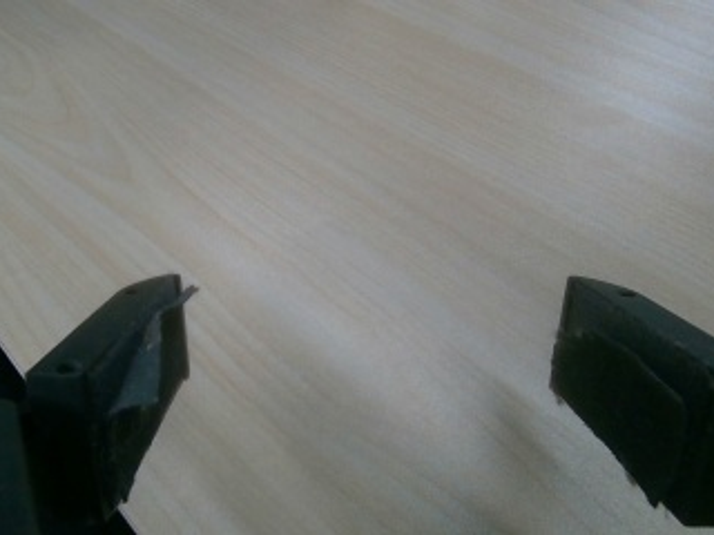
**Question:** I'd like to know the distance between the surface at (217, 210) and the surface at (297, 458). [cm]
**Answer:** 8.2 centimeters

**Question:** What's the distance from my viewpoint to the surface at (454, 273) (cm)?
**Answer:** 14.3 centimeters

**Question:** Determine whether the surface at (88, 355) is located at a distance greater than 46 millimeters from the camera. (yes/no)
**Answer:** yes

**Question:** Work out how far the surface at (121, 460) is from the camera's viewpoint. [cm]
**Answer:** 6.6 centimeters

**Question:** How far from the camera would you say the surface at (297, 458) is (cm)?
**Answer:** 11.8 centimeters

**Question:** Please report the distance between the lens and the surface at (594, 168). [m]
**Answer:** 0.161 meters

